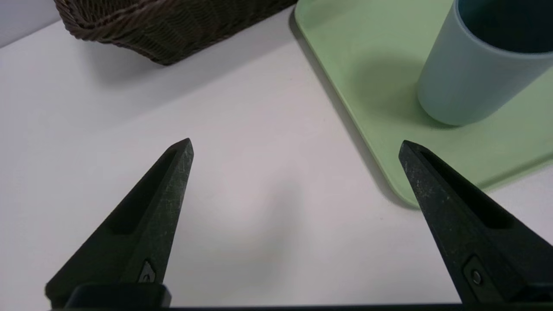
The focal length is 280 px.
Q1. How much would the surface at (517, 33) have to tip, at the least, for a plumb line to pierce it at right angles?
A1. about 86 deg

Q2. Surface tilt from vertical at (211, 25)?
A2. about 19 deg

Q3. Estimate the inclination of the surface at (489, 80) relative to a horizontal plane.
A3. about 87 deg

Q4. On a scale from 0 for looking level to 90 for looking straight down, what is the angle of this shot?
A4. about 68 deg

